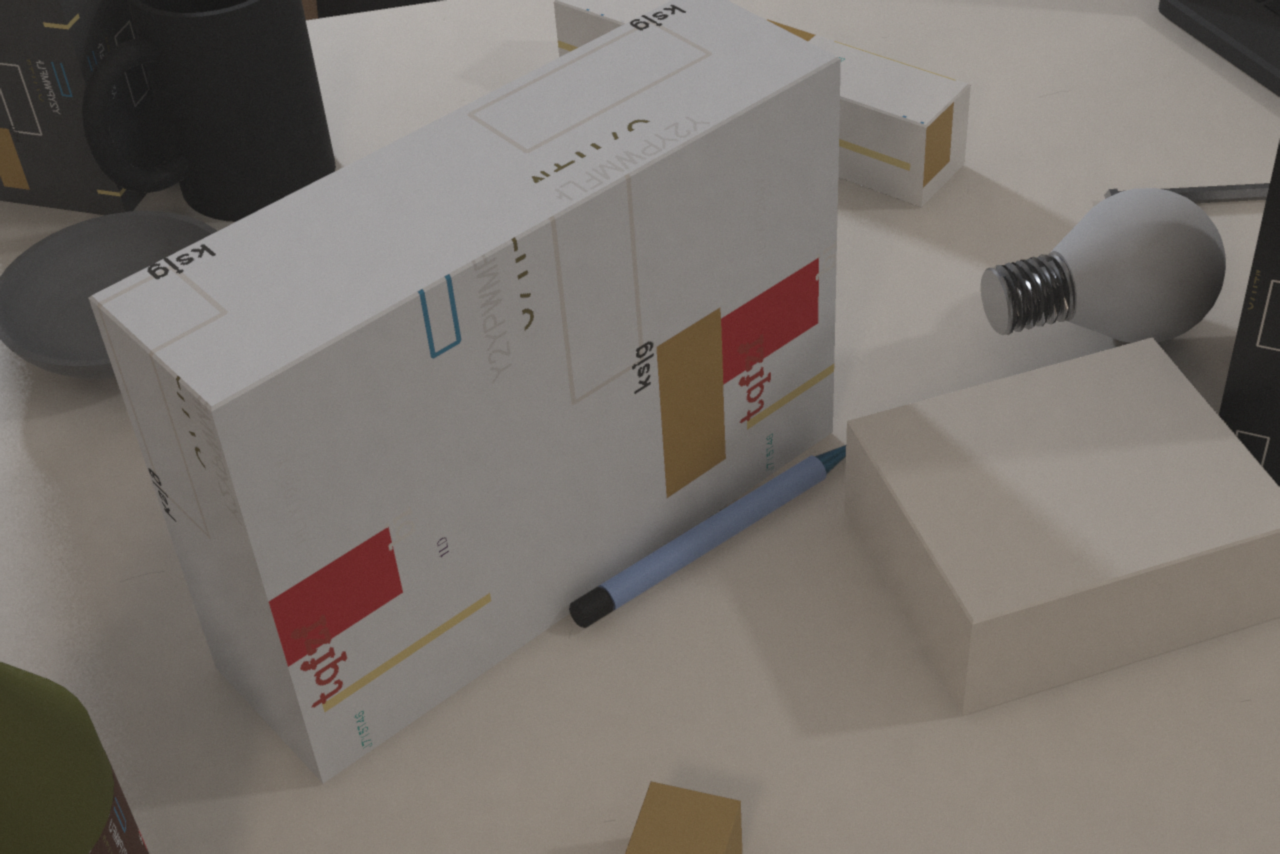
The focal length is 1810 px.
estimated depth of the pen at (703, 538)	60.5 cm
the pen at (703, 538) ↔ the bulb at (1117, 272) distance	17.7 cm
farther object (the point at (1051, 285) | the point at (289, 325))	The point at (1051, 285)
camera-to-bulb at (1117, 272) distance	64.0 cm
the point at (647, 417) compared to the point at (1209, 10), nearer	The point at (647, 417)
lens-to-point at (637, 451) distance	57.4 cm
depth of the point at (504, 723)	56.4 cm
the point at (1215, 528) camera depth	54.7 cm
